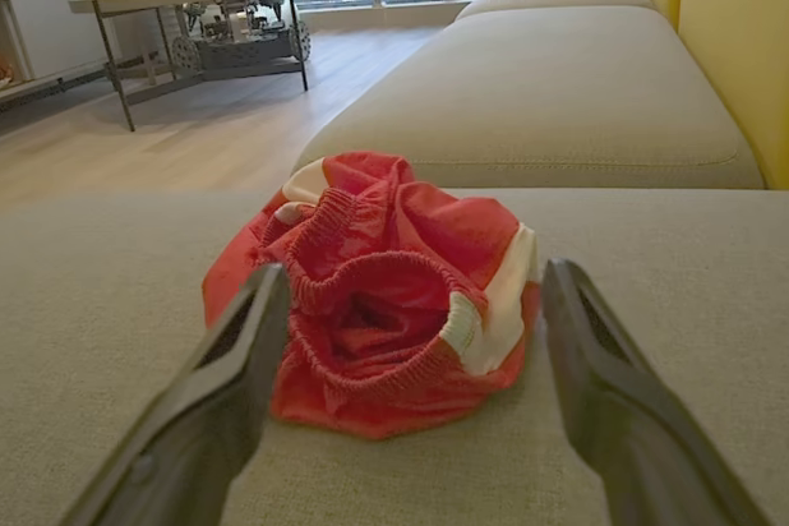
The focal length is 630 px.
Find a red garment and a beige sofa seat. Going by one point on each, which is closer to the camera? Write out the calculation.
Red garment: at (407, 257), depth ≈ 28.1 cm
Beige sofa seat: at (549, 97), depth ≈ 84.4 cm
Depths: 28.1 < 84.4
Closer to the camera: red garment
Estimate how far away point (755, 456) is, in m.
0.252
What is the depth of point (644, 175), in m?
0.687
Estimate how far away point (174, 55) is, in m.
3.002
